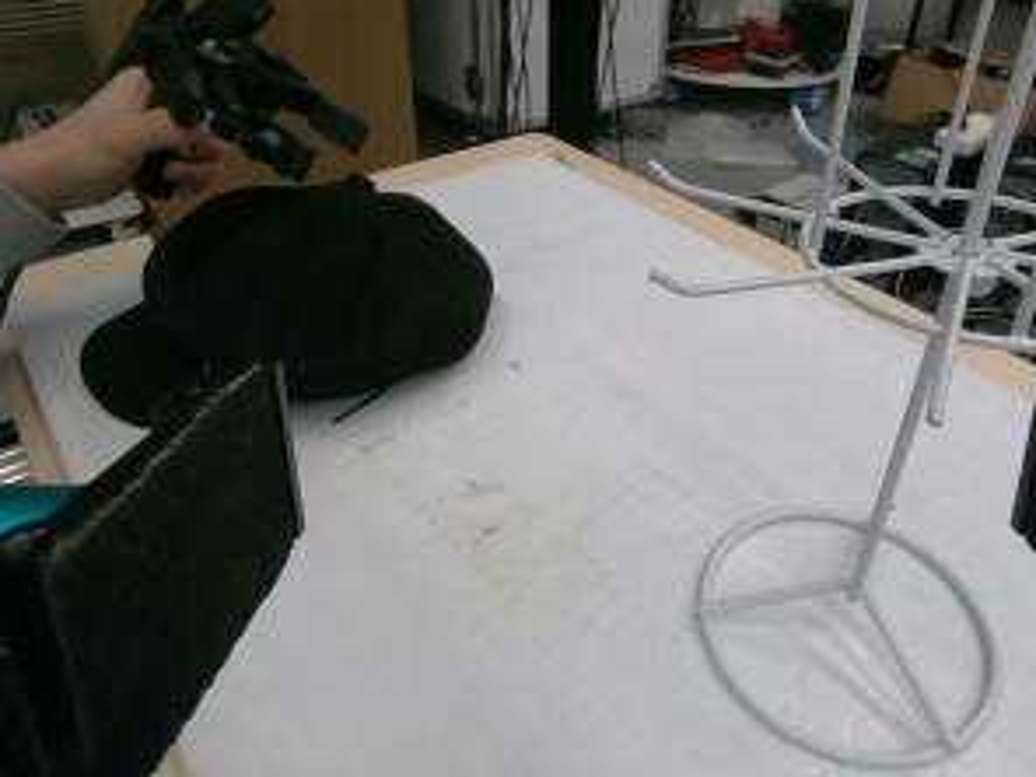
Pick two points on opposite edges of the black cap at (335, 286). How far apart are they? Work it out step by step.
Actual size ≈ 26.1 cm
Edges: (109, 320), (483, 264)
Apparent size = √((483 - 109)² + (320 - 264)²) = 378 px
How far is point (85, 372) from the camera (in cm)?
49.3
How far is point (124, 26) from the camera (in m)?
1.69
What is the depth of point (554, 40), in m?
1.54
